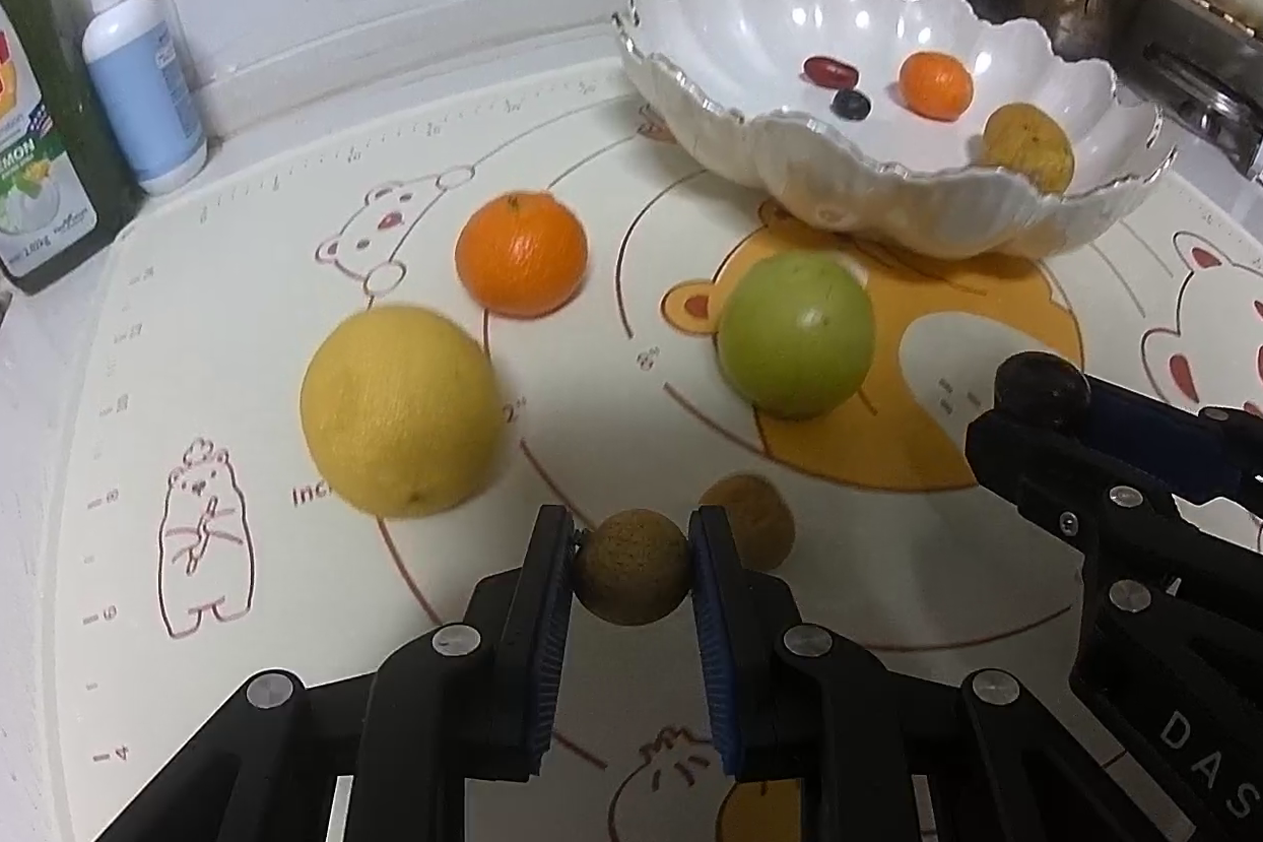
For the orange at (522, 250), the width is 4.5 cm.
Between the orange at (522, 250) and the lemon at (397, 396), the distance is 8.1 cm.
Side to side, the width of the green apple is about 4.6 cm.
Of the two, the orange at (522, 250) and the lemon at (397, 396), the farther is the orange.
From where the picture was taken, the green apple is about 16.7 cm away.
